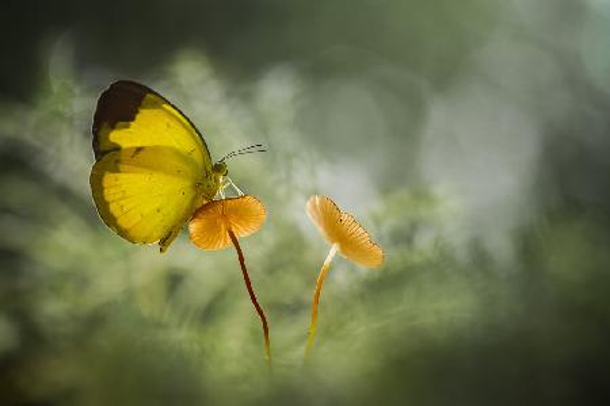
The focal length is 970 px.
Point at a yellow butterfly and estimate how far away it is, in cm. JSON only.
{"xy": [149, 165], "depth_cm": 18.0}
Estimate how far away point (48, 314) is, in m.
0.201
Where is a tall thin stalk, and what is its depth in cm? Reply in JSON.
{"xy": [317, 298], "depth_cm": 14.5}
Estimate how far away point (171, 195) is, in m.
0.184
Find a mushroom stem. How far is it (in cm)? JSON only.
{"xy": [252, 297], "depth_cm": 14.3}
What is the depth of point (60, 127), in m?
0.225
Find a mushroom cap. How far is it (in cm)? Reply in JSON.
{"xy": [343, 232], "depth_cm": 15.5}
